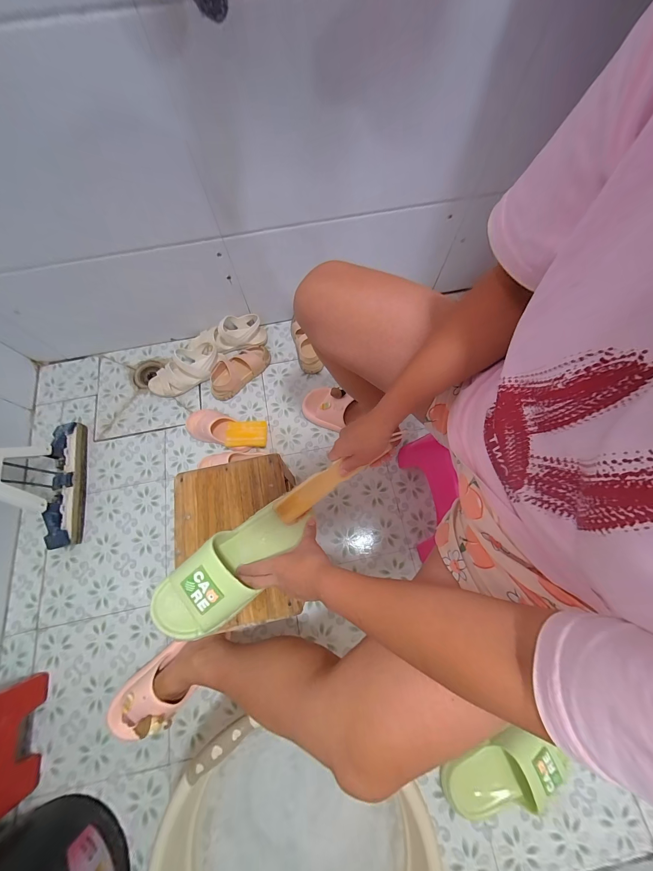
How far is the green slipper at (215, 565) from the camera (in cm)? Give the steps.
Opposite edges: (169, 637), (305, 516)
Physical span across the line of sight ≈ 27.7 cm
Span in pixels = √((305 - 169)² + (637 - 516)²) = 182 px
Focal length ≈ 280 px
Depth = focal length · physical span / span in pixels = 280 · 27.7 / 182 = 42.6 cm
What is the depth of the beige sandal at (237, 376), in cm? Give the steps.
Opposite edges: (211, 393), (267, 347)
Physical span across the line of sight ≈ 22.2 cm
Span in pixels = √((267 - 211)² + (393 - 347)²) = 72 px
Depth = focal length · physical span / span in pixels = 280 · 22.2 / 72 = 86.3 cm
